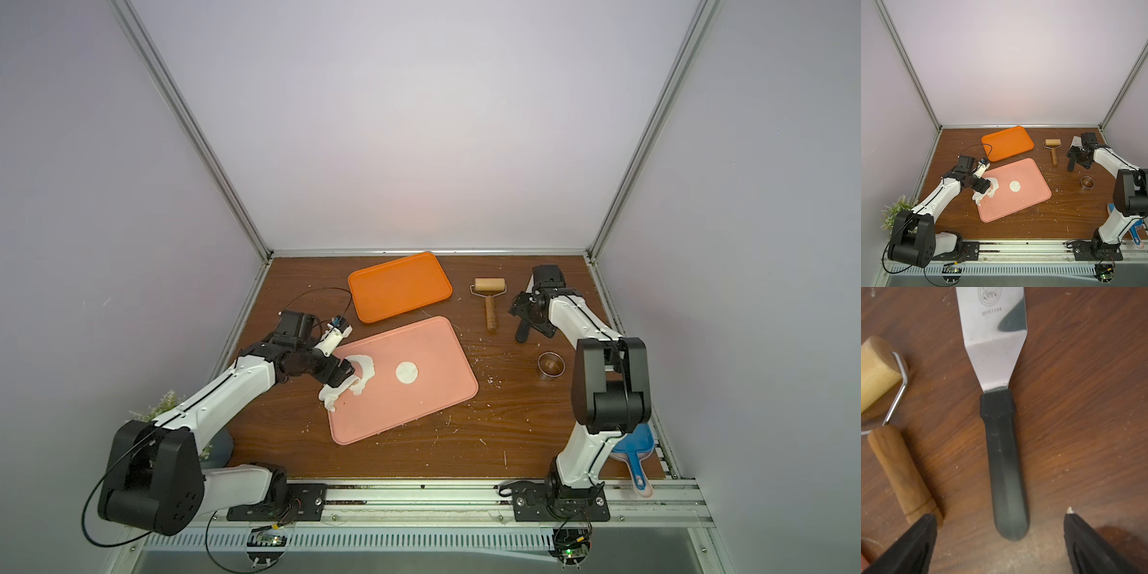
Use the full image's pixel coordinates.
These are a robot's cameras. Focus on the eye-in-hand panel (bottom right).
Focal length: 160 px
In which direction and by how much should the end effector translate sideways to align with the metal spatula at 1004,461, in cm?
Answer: Roughly 1.3 centimetres right.
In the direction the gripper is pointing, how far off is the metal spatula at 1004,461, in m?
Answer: 0.054 metres or so.
